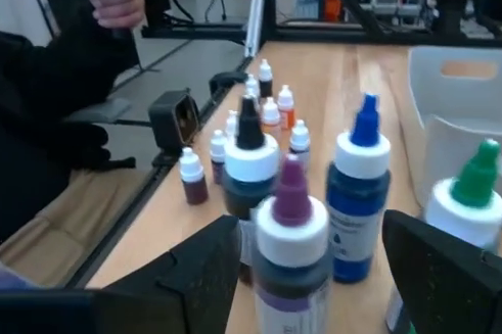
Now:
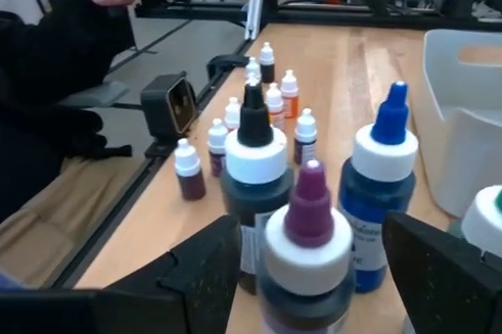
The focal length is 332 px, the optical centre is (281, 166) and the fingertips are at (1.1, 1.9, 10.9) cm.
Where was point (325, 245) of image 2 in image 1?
[304, 224]
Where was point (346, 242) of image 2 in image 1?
[322, 223]
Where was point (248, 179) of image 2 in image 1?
[244, 177]
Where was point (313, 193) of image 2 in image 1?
[294, 181]
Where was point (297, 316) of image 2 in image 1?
[282, 284]
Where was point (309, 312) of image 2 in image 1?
[292, 281]
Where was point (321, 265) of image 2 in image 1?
[300, 239]
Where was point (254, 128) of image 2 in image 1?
[249, 133]
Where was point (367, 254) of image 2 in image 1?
[350, 246]
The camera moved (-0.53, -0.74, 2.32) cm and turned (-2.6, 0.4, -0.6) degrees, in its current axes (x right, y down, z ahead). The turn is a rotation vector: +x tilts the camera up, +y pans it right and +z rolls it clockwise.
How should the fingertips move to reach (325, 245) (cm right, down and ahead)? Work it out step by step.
Same point in image 1: (304, 224)
Lens distortion: small
Corrected for the turn = (304, 224) rotated by (2.6, -0.4, 0.6) degrees = (301, 209)
Shift in y = 209 - 245 = -36 px
Pixels from centre = 209 - 166 = 43 px
Depth = (focal length * move down - pixels from centre * move ahead) / shift = (332 * (-0.74) - 43 * 2.32) / (-36) = (-245.68 - 99.76) / (-36) = -345.44 / (-36) = 9.6 cm
Right of the camera = (x - centre x) * depth / focal length = (325 - 281) * 9.6 / 332 = 1.3 cm
Down from the camera = (y - centre y) * depth / focal length = (245 - 166) * 9.6 / 332 = 2.3 cm
Offset = (right, down, depth) - fingertips = (1.3, 2.3, 9.6) - (1.1, 1.9, 10.9) = (0.2, 0.4, -1.3) cm
Between the fingers? yes
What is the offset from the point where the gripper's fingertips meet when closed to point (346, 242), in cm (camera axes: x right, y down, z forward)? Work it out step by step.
Same point in image 1: (322, 223)
Lens distortion: small
Corrected for the turn = (322, 223) rotated by (2.6, -0.4, 0.6) degrees = (319, 208)
Shift in y = 208 - 242 = -34 px
Pixels from centre = 208 - 166 = 42 px
Depth = (focal length * move down - pixels from centre * move ahead) / shift = (332 * (-0.74) - 42 * 2.32) / (-34) = (-245.68 - 97.44) / (-34) = -343.12 / (-34) = 10.1 cm
Right of the camera = (x - centre x) * depth / focal length = (346 - 281) * 10.1 / 332 = 2.0 cm
Down from the camera = (y - centre y) * depth / focal length = (242 - 166) * 10.1 / 332 = 2.3 cm
Offset = (right, down, depth) - fingertips = (2.0, 2.3, 10.1) - (1.1, 1.9, 10.9) = (0.9, 0.4, -0.8) cm
Between the fingers? yes
